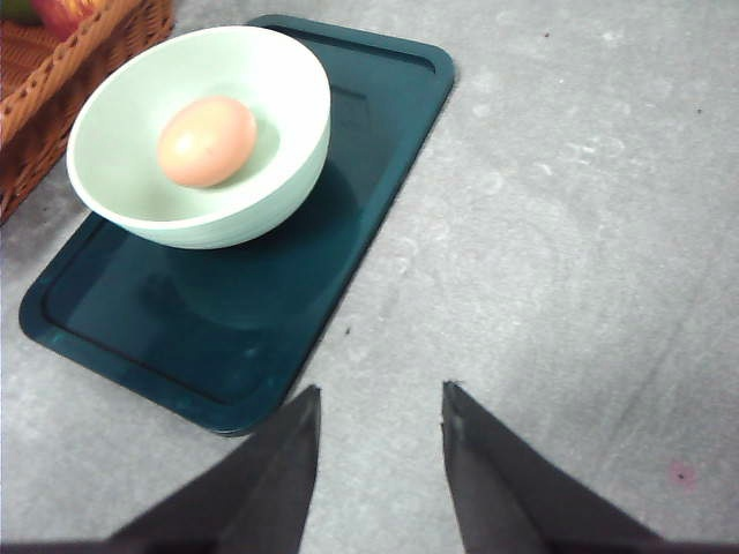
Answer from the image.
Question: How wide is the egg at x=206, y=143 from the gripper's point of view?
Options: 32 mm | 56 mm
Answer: 56 mm

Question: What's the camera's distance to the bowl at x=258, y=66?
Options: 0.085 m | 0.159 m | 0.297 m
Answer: 0.297 m

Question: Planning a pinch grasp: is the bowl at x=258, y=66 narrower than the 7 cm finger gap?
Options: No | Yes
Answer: No

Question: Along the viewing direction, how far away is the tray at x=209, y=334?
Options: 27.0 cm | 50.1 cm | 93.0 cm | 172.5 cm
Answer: 27.0 cm

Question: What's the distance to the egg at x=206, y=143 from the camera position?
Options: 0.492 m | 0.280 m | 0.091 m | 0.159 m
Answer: 0.280 m

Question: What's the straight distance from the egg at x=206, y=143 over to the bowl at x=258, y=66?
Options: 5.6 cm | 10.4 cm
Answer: 5.6 cm

